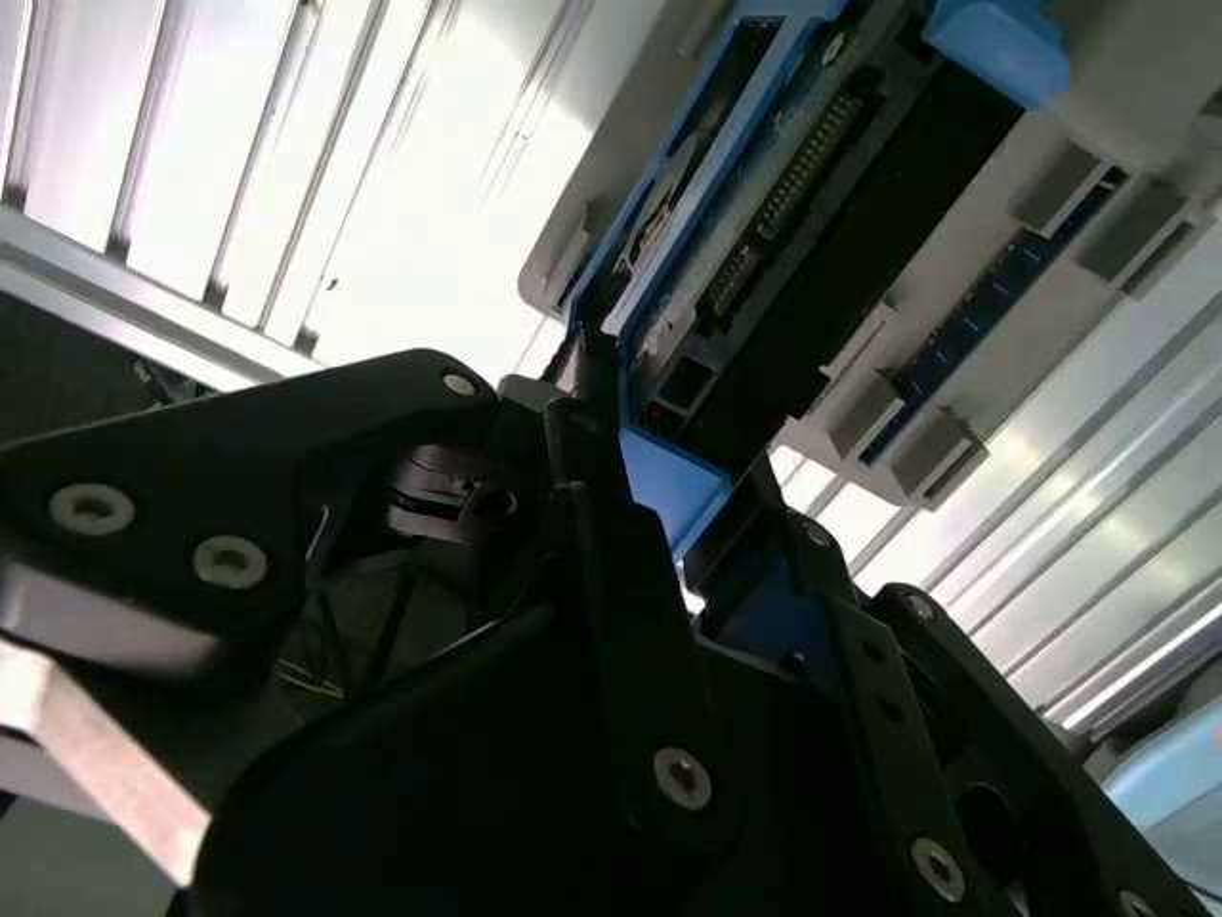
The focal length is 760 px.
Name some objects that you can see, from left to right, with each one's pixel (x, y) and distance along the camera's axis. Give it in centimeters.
- light blue plastic object: [684, 490], 12.3 cm
- light blue plastic object: [1011, 44], 9.2 cm
- light blue plastic object: [1180, 765], 39.3 cm

